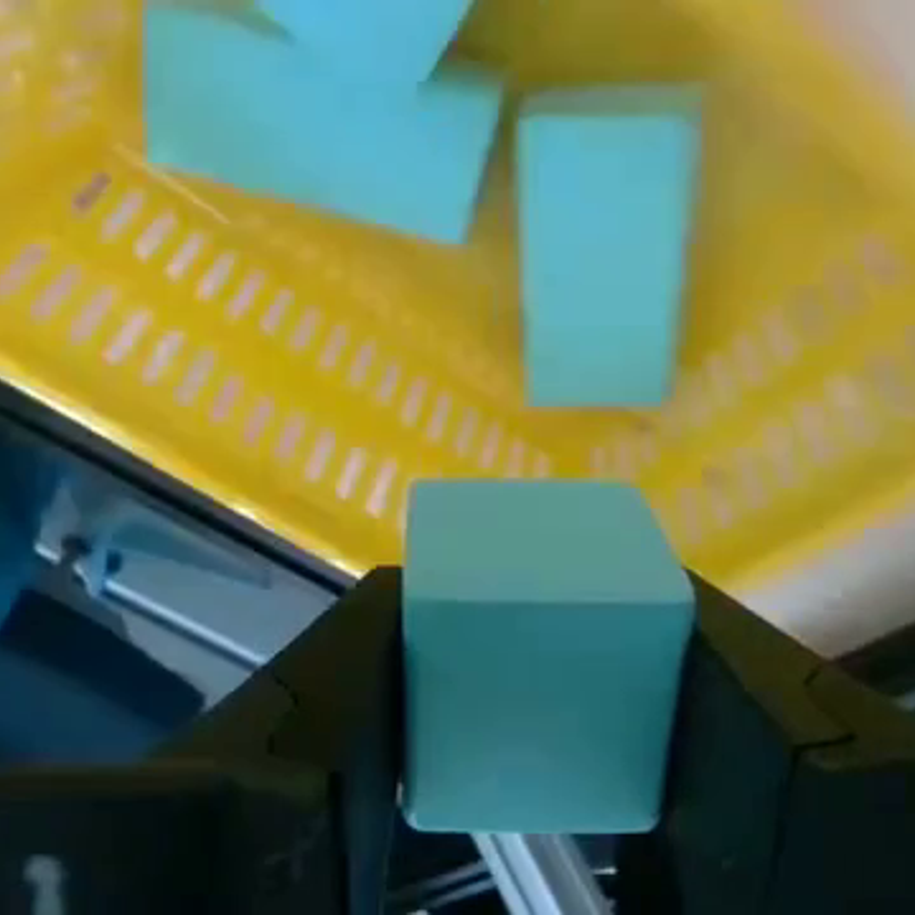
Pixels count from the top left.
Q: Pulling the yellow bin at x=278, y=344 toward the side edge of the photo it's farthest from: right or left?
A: right
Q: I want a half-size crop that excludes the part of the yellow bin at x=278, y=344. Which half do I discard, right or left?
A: left
